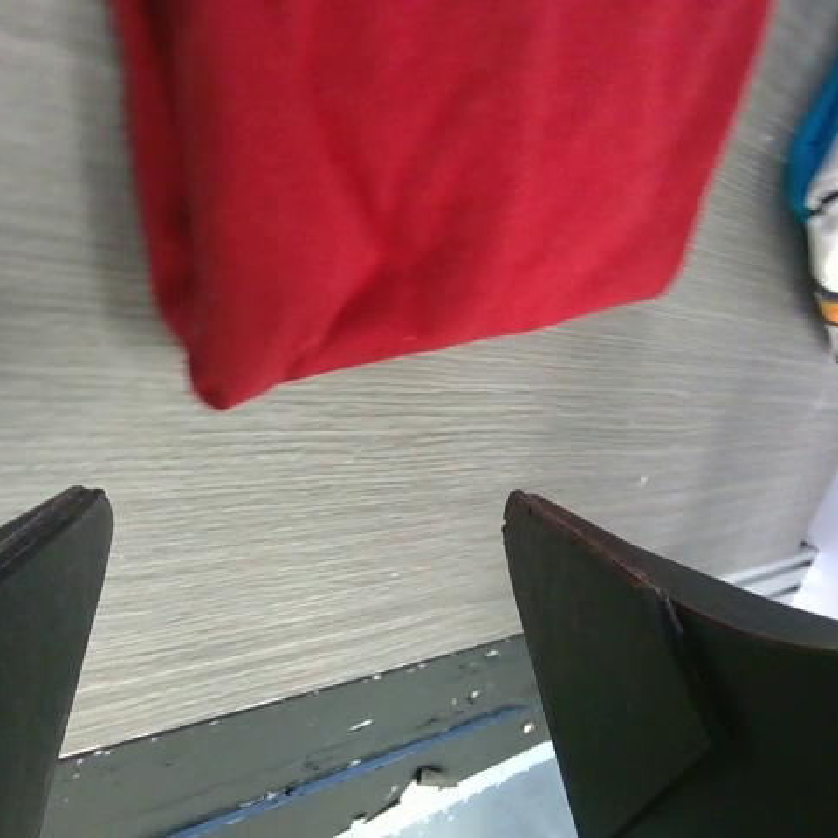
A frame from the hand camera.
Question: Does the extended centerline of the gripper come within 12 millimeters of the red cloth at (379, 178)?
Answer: No

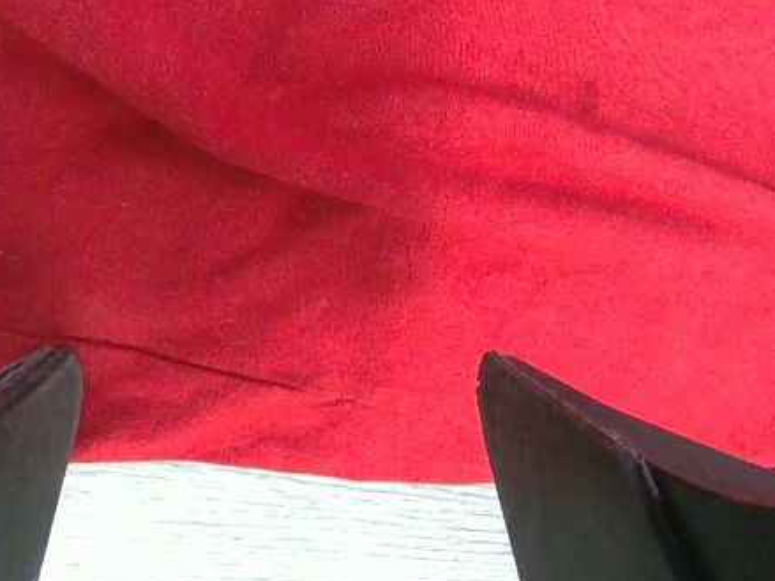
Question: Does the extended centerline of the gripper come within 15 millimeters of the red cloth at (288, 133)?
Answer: No

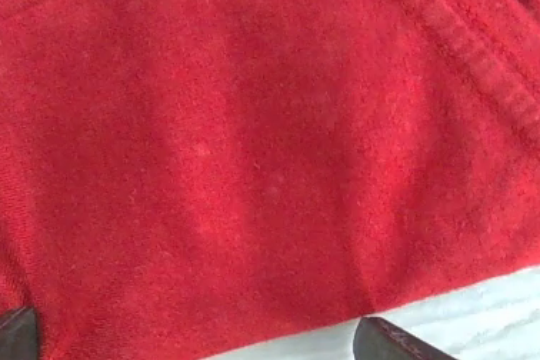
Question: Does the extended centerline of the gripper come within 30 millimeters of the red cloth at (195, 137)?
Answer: No

